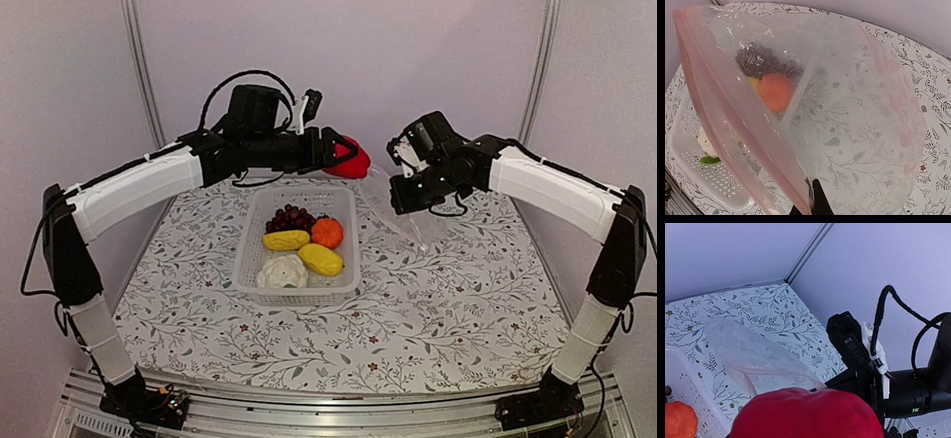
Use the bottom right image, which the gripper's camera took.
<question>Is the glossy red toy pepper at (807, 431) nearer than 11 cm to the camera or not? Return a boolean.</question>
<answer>True</answer>
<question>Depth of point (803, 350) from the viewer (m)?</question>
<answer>Roughly 0.595 m from the viewpoint.</answer>
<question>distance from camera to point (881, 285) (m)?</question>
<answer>It's 0.605 m away.</answer>
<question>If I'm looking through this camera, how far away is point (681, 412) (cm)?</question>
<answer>Around 23.7 cm.</answer>
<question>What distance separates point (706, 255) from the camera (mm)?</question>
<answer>Roughly 413 mm from the viewpoint.</answer>
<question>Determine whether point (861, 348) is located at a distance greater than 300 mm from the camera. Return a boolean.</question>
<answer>False</answer>
